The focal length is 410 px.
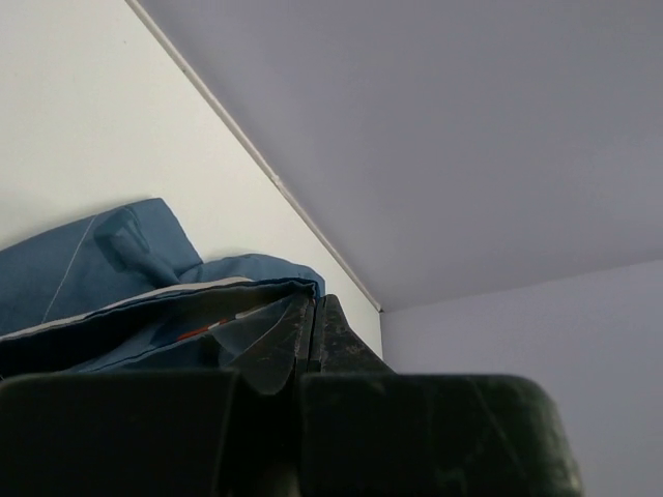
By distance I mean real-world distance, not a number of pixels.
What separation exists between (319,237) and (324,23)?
39.9 centimetres

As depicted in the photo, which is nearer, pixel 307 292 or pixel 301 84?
pixel 307 292

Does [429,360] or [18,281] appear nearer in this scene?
[18,281]

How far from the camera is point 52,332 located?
24.1 centimetres

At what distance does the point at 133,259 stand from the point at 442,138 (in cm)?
47.1

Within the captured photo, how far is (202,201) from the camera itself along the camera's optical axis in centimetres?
45.1

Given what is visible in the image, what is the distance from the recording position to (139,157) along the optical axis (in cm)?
37.6

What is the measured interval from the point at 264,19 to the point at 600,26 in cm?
39.4

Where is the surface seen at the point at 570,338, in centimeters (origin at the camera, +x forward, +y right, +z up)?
(87.5, 51.4, -18.2)

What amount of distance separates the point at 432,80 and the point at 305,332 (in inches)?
20.36

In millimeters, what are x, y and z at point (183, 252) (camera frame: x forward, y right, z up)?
(391, -146, 2)

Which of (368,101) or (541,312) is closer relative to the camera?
(368,101)

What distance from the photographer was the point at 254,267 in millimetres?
488

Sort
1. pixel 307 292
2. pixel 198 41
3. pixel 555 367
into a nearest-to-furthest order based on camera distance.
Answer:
pixel 307 292, pixel 198 41, pixel 555 367

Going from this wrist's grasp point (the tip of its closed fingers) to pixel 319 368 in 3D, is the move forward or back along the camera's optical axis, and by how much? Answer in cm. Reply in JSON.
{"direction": "back", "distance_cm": 7.0}

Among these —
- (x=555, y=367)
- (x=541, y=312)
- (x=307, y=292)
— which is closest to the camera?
(x=307, y=292)

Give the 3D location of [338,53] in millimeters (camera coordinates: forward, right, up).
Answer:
(504, 5, 252)

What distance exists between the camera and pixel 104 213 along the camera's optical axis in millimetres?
319

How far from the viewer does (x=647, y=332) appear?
2.678 ft

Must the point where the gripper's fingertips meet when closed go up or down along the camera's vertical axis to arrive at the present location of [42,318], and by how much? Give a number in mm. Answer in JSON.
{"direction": "down", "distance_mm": 25}

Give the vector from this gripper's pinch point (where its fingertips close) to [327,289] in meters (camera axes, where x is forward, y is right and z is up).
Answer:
(0.589, -0.006, -0.047)

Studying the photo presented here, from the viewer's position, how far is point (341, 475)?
0.095ft

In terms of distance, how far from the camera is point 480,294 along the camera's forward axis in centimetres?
100.9

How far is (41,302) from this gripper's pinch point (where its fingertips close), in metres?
0.215

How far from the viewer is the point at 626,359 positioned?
0.810 metres

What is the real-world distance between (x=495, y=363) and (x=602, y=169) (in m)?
0.471

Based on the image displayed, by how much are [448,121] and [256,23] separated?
0.293m
